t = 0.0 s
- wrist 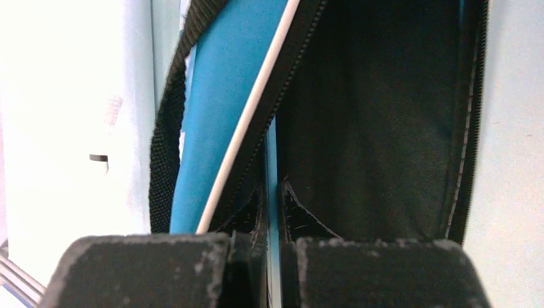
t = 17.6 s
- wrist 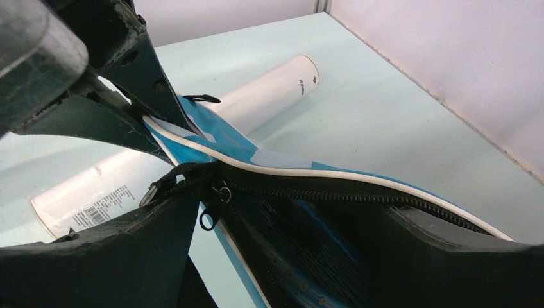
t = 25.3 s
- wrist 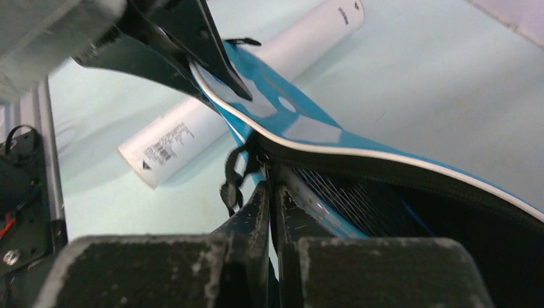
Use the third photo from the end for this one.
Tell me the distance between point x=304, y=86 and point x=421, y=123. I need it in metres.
0.090 metres
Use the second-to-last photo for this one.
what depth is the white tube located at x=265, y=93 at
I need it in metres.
0.401 metres
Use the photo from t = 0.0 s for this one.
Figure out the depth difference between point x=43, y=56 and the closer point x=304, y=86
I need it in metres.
0.182 metres
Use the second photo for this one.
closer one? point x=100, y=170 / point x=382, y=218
Point x=382, y=218
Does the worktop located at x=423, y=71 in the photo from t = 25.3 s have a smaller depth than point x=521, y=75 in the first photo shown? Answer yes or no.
No
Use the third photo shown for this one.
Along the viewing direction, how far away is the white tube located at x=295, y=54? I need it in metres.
0.388 metres
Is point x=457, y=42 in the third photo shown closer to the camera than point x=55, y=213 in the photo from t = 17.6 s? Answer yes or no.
No
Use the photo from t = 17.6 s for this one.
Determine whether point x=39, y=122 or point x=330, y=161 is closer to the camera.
Point x=39, y=122
